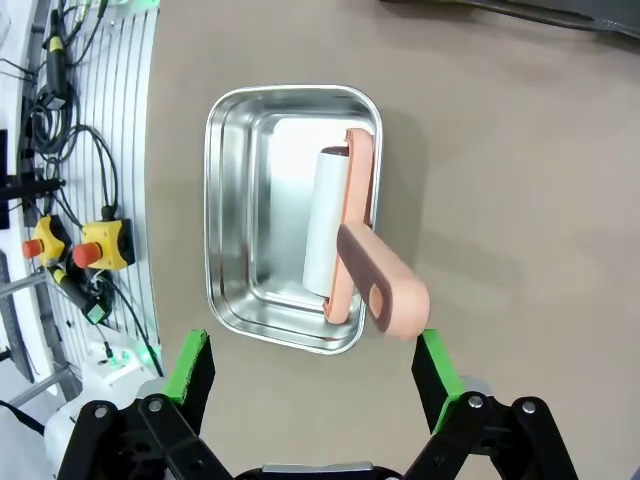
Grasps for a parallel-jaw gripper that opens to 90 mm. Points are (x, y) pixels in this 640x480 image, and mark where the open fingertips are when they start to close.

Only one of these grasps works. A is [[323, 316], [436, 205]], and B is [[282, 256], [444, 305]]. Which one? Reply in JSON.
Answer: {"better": "B", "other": "slips"}

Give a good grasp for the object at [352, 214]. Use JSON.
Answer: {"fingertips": [[281, 265], [436, 322]]}

